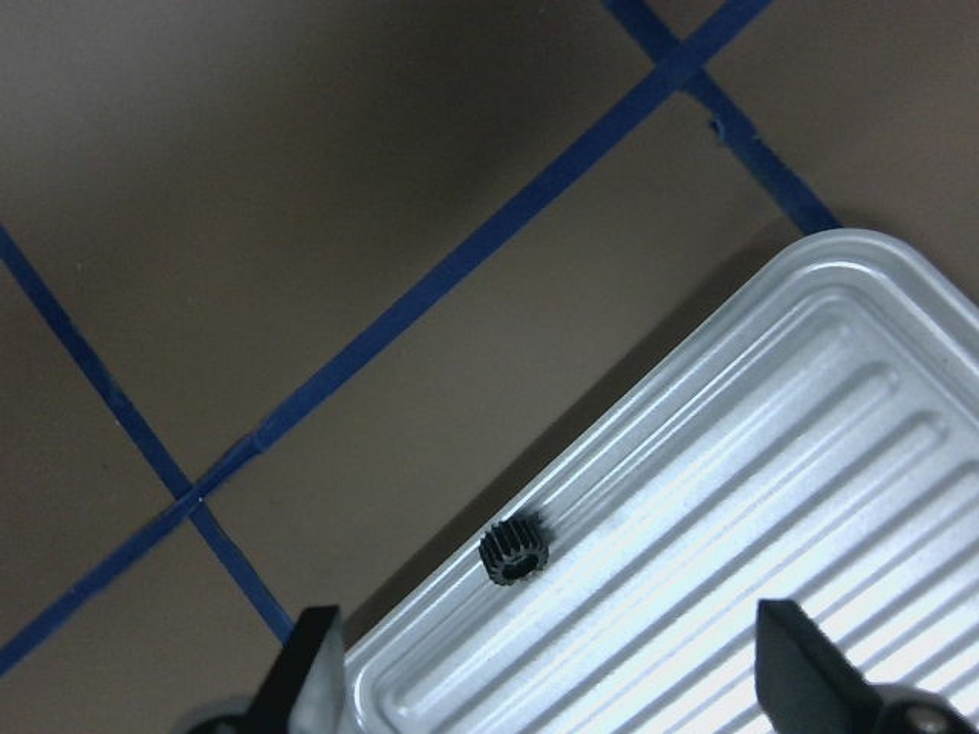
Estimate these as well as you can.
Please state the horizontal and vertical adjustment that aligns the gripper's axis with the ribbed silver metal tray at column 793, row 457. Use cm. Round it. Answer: Move 8 cm to the right and 2 cm up.
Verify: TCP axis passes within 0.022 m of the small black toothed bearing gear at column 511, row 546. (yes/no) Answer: Yes.
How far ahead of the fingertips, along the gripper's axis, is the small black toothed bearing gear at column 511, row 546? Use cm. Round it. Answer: 7 cm or so.
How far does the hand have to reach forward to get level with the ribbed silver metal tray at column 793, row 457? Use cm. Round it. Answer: Roughly 7 cm.
